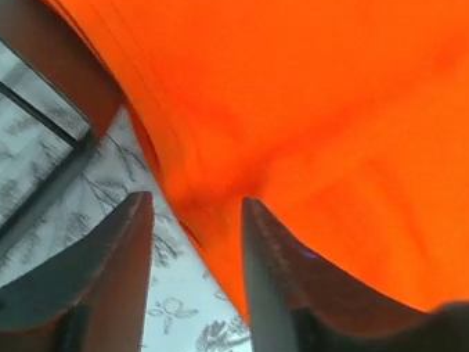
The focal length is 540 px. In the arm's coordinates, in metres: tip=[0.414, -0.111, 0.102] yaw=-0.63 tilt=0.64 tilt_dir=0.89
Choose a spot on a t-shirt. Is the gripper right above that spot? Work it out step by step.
T-shirt: at (368, 18)
Where the gripper would land: (190, 148)
Error right in the picture: about 0.069 m
Error up in the picture: about 0.050 m
Picture right, in the arm's axes = (cos(yaw), sin(yaw)) = (cos(-0.63), sin(-0.63)) = (0.808, -0.589)
Picture up, in the arm's axes = (-sin(yaw), cos(yaw)) = (0.589, 0.808)
Move = error right * picture right + error up * picture up = 0.069 * (0.808, -0.589) + 0.050 * (0.589, 0.808) = (0.085, 0.000) m
New position = tip + move = (0.414, -0.111) + (0.085, 0.000) = (0.499, -0.111) m
Distance to move = sqrt(0.085^2 + 0.000^2) = 0.085 m
Lined up (within 0.02 m)? 0.085 >= 0.02, so no
